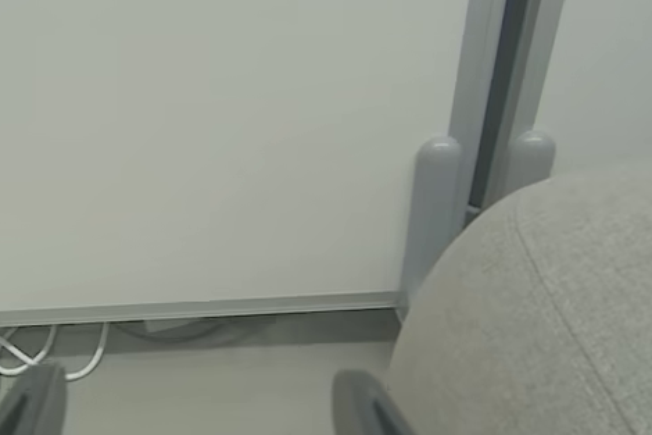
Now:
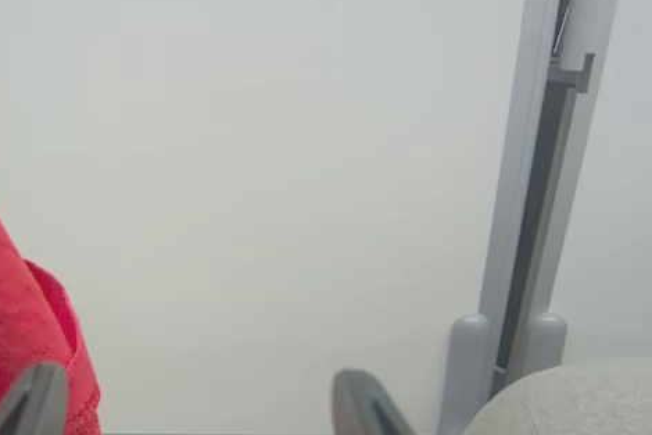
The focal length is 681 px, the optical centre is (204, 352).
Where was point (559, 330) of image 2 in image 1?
[546, 150]
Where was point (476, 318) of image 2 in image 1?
[446, 143]
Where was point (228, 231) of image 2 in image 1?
[127, 37]
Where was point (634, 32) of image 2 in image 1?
out of view
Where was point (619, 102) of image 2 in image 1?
out of view
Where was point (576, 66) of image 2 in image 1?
out of view
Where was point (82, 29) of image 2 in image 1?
out of view
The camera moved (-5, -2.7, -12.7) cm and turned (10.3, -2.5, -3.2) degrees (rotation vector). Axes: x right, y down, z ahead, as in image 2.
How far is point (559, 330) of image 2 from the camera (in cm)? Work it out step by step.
In image 1: (546, 150)
Lens distortion: small
Corrected for the turn = (546, 150) rotated by (-10.3, 2.5, 3.2) degrees = (579, 294)
Shift in y = 294 − 330 = -36 px
Pixels from centre = 294 − 352 = -58 px
Depth = (focal length × move down − pixels from centre × move ahead) / shift = (681 × (-2.7) − (-58) × (-12.7)) / (-36) = (-1838.7 − 736.6) / (-36) = -2575.3 / (-36) = 71.5 cm
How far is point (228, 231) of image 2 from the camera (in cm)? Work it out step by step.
In image 1: (127, 37)
Lens distortion: small
Corrected for the turn = (127, 37) rotated by (-10.3, 2.5, 3.2) degrees = (174, 174)
Shift in y = 174 − 231 = -57 px
Pixels from centre = 174 − 352 = -178 px
Depth = (focal length × move down − pixels from centre × move ahead) / shift = (681 × (-2.7) − (-178) × (-12.7)) / (-57) = (-1838.7 − 2260.6) / (-57) = -4099.3 / (-57) = 71.9 cm
